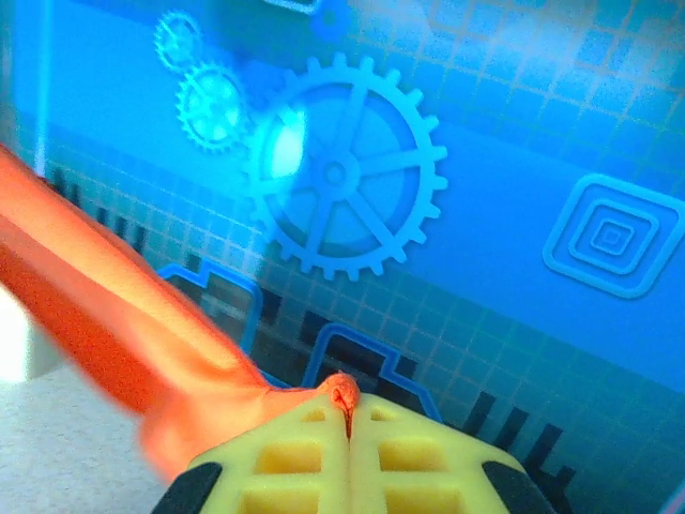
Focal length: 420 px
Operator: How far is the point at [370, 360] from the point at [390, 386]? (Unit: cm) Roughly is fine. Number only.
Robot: 4
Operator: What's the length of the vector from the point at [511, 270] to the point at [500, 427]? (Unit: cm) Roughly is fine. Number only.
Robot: 21
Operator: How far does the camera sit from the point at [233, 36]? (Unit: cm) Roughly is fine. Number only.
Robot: 55
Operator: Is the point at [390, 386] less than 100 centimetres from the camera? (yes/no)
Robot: yes
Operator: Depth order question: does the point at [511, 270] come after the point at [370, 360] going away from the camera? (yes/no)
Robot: no
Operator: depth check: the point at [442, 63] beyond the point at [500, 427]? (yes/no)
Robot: no
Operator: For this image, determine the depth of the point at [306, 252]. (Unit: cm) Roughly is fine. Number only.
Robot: 59
